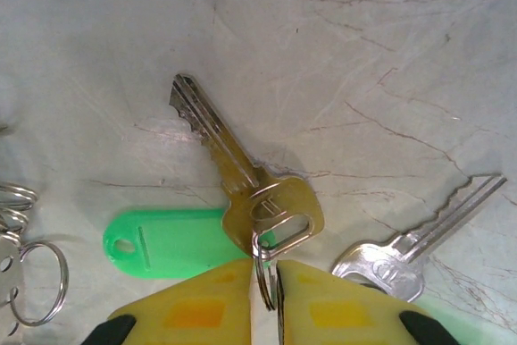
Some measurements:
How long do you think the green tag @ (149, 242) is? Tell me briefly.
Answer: Tip to tip, the green tag @ (149, 242) measures about 39 millimetres.
